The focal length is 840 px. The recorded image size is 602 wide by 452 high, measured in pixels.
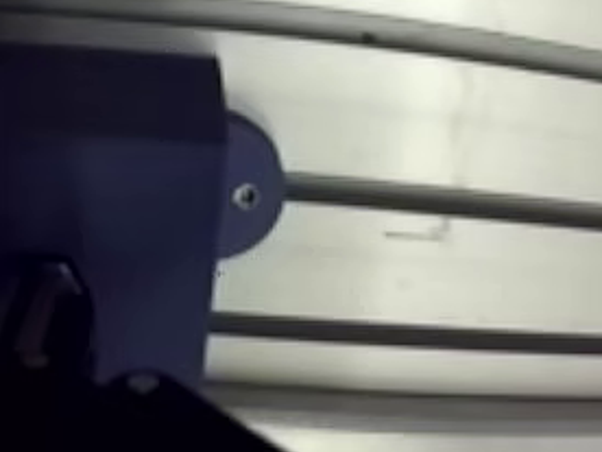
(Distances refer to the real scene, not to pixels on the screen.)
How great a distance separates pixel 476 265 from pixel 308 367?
0.217 feet

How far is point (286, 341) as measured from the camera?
27.6 centimetres

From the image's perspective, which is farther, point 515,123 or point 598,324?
point 598,324

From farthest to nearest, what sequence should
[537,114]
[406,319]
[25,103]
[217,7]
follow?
1. [406,319]
2. [537,114]
3. [217,7]
4. [25,103]

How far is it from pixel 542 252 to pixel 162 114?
14.6 centimetres

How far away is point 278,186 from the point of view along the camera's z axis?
241mm

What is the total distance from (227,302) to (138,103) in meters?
0.094

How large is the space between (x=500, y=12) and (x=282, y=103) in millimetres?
70

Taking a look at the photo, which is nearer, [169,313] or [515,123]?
[169,313]

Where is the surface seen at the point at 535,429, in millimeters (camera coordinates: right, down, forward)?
(88, 74, 295)

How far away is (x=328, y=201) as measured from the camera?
0.255 m

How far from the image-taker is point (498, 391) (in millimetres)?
297

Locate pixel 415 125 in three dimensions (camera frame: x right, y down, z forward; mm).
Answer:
(34, -30, 246)

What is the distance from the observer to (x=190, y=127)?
0.585ft

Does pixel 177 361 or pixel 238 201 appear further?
pixel 238 201

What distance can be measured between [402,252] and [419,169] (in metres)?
0.028

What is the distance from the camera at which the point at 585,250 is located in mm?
273

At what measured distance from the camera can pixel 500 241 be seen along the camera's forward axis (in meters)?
0.267

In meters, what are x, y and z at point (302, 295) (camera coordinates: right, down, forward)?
(0.000, 0.022, 0.267)

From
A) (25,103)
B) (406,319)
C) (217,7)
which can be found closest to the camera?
(25,103)

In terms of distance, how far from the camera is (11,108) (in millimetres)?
175

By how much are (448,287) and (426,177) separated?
1.59 inches

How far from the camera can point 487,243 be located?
0.267 m
